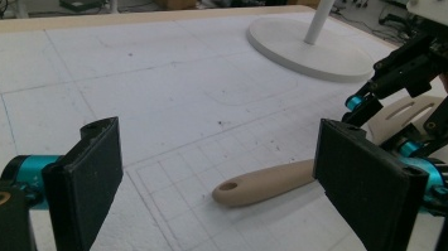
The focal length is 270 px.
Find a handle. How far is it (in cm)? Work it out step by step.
Pixel: (265, 182)
Edge pixels: (260, 170), (268, 198)
Size in the image = √((268 - 260)² + (198 - 170)²) = 29 px
Actual size ≈ 2.1 cm
Depth = focal length · actual size / size in the image = 270 · 2.1 / 29 = 19.6 cm
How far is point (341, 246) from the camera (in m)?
0.189
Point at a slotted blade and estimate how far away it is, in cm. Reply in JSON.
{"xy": [403, 111], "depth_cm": 27.1}
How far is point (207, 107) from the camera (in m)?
0.287
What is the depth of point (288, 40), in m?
0.443
